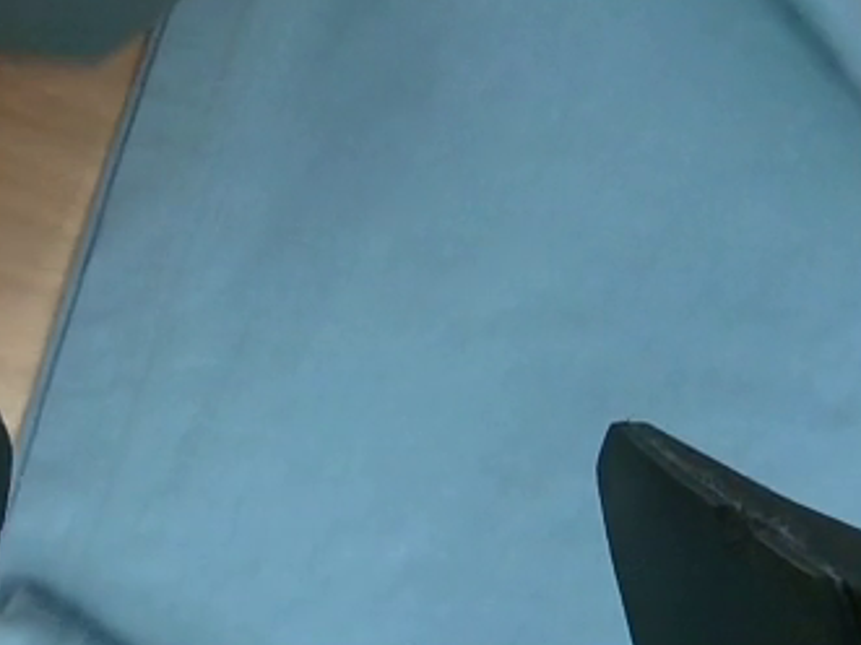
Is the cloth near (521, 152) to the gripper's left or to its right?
right
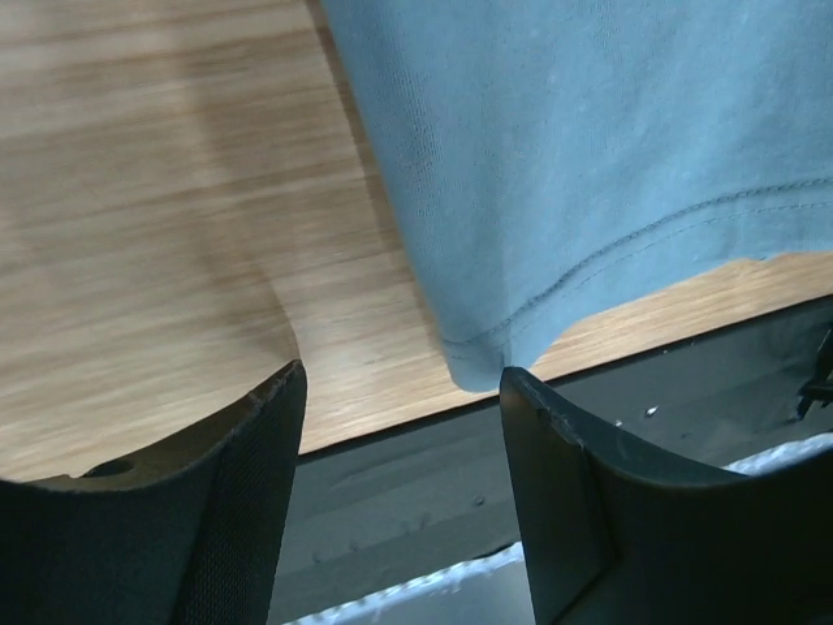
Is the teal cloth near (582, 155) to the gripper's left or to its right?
right
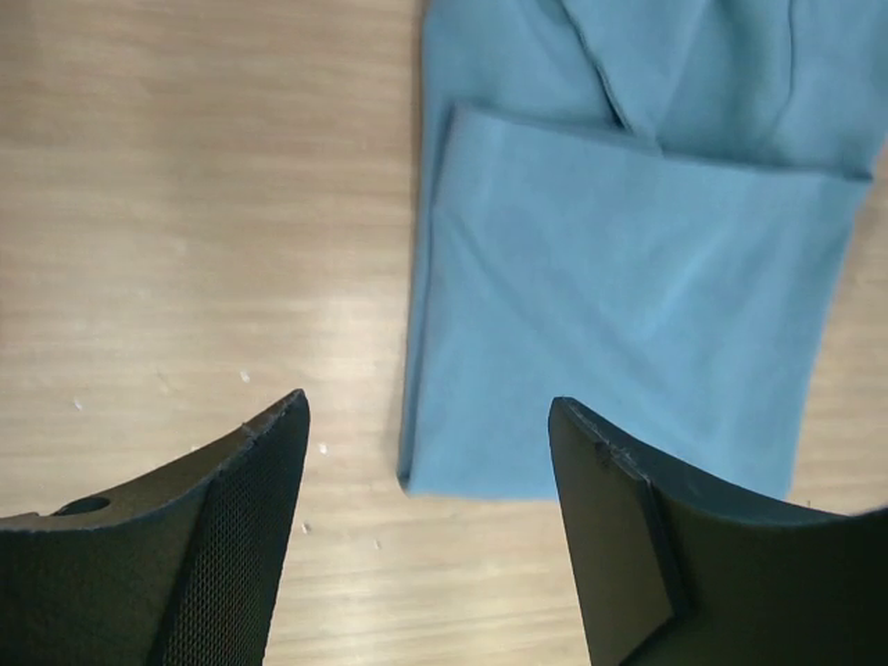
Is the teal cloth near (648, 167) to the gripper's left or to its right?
right
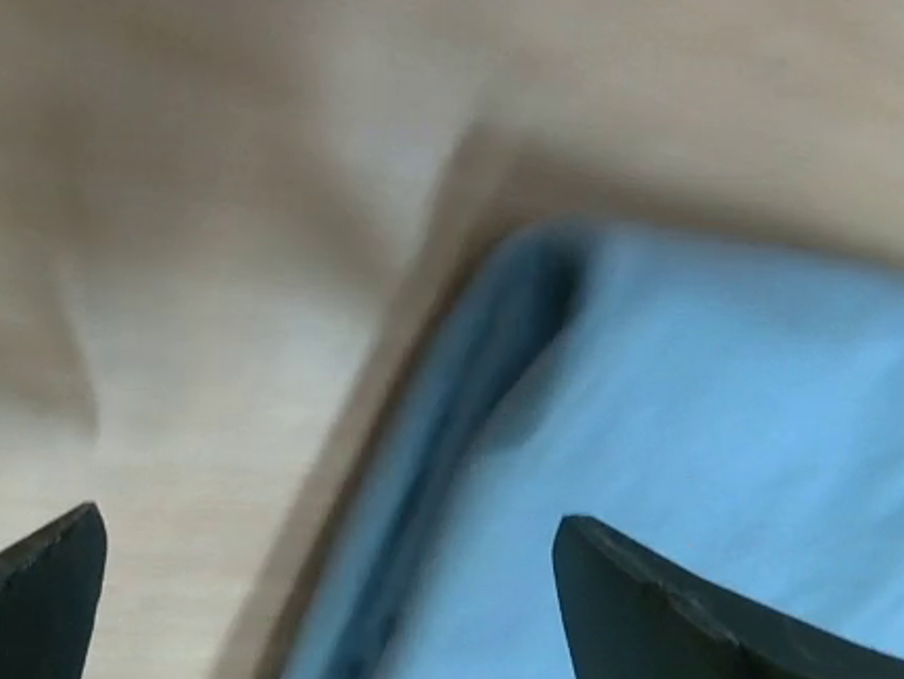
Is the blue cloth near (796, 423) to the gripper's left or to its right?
right
